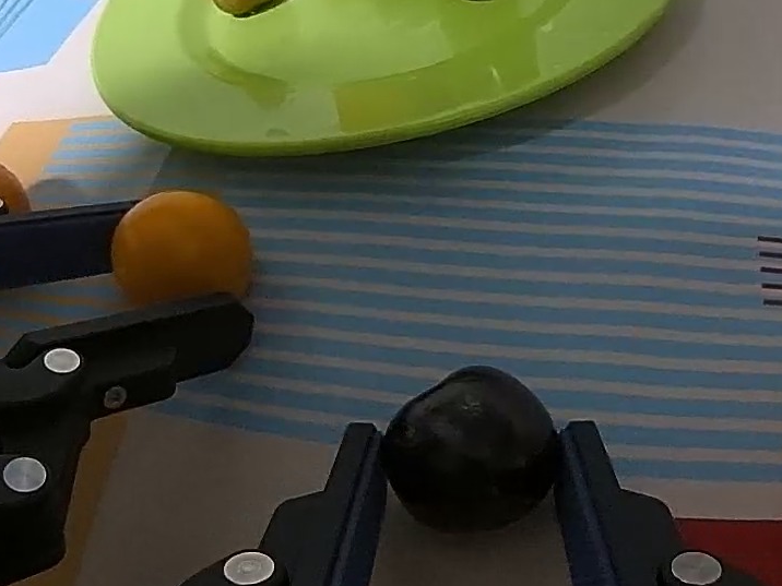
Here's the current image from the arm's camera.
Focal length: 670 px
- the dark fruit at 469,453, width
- 2.9 cm
